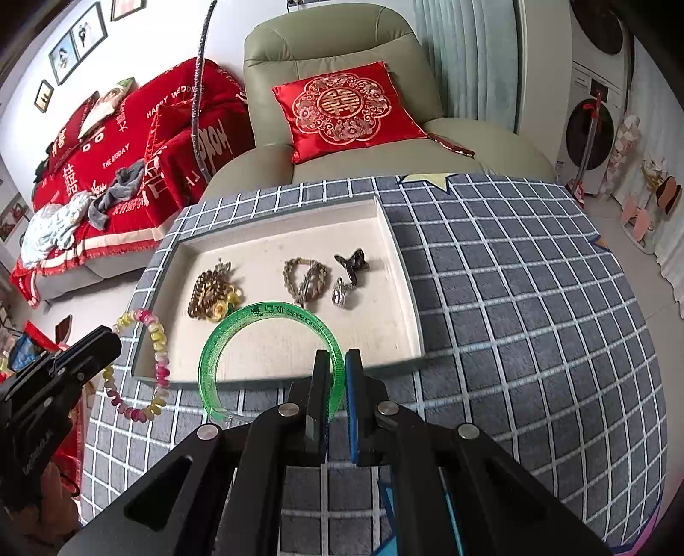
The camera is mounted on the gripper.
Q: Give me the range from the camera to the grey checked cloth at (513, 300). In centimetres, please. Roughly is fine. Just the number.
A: 23
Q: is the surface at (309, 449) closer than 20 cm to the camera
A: yep
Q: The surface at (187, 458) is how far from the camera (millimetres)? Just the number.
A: 53
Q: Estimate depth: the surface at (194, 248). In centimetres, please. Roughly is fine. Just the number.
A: 34
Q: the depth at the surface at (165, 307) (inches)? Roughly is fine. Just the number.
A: 11
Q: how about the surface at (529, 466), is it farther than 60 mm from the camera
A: yep
